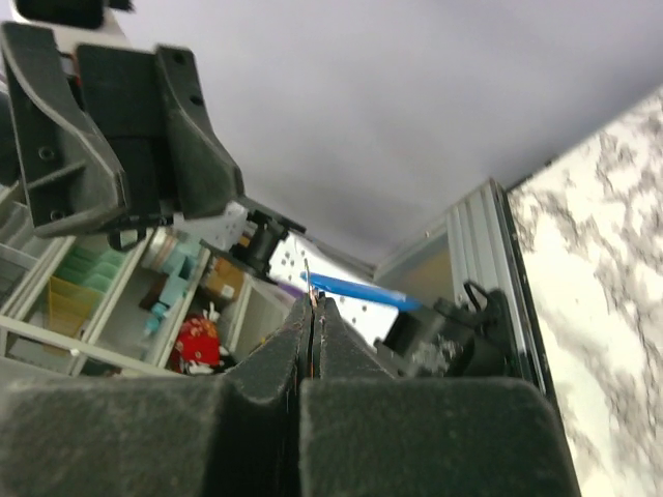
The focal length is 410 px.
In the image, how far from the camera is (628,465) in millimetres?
319

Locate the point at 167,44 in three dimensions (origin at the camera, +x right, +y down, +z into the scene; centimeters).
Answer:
(-21.4, -26.5, 51.6)

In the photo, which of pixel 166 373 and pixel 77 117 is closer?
pixel 77 117

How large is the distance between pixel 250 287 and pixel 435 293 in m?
1.875

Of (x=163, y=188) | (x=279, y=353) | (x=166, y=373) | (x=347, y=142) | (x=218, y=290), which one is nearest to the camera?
(x=279, y=353)

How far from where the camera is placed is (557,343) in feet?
1.358

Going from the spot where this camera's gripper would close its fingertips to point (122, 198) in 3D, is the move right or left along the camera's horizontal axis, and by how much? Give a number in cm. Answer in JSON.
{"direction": "left", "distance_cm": 7.0}

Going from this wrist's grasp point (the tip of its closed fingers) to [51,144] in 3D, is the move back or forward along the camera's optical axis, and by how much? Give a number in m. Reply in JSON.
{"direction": "forward", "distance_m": 0.042}

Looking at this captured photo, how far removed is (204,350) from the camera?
196.0 cm

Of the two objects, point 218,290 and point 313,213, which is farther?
point 218,290

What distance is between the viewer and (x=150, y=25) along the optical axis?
1.635 ft

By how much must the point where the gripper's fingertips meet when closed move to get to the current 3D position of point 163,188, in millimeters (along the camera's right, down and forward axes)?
(-92, -55, 83)

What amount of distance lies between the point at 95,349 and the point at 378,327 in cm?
175.3

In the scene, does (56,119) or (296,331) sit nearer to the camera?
(296,331)

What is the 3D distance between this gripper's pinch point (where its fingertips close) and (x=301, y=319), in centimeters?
3.0

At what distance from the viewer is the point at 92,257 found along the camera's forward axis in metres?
2.072

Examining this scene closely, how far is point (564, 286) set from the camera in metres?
0.437

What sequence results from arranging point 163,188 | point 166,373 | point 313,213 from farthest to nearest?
point 166,373
point 313,213
point 163,188

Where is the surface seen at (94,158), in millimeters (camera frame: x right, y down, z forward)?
(-91, -35, 152)

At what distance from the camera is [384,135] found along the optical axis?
581 millimetres

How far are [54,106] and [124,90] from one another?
0.186 ft

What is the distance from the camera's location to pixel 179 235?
2.239 m

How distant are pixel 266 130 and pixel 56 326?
1687 mm

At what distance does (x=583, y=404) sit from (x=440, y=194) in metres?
0.374

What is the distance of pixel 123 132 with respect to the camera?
0.715 ft

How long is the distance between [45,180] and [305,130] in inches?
17.43

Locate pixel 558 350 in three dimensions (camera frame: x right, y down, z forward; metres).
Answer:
(0.228, 0.101, 0.410)
